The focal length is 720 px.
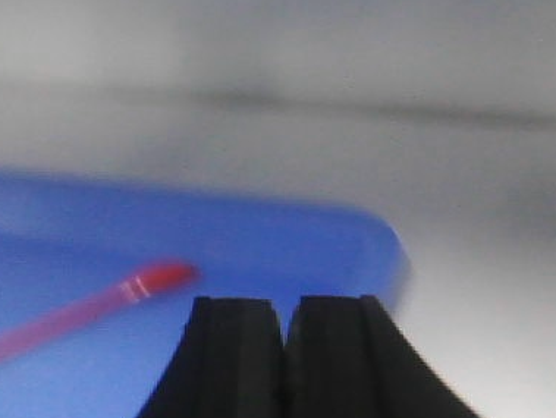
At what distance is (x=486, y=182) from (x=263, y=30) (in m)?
0.206

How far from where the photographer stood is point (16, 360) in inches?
12.67

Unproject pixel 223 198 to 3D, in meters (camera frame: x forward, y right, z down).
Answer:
(0.365, -0.028, -0.005)

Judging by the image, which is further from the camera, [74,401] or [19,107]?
[19,107]

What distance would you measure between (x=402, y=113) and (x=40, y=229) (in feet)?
0.827

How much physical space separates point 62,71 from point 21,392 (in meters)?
0.380

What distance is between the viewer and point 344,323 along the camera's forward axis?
0.376 feet

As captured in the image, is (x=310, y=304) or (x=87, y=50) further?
(x=87, y=50)

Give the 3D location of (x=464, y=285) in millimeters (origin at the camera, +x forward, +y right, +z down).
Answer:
(339, 87, 35)

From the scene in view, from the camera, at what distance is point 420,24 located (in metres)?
0.472

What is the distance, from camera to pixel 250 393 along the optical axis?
0.097 metres

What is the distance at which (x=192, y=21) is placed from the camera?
54.2cm

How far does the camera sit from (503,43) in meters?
0.455

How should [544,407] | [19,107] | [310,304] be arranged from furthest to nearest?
[19,107], [544,407], [310,304]

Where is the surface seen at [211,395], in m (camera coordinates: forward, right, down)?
(0.096, -0.009, 0.024)

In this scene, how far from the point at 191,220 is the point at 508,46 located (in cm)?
23.6

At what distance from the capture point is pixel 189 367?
0.337 ft

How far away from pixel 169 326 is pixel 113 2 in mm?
327

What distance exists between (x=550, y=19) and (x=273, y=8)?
188 mm

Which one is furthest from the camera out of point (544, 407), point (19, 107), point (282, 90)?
point (19, 107)

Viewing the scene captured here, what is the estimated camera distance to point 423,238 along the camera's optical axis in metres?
0.373

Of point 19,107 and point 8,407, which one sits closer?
point 8,407

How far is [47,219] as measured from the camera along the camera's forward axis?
0.411m
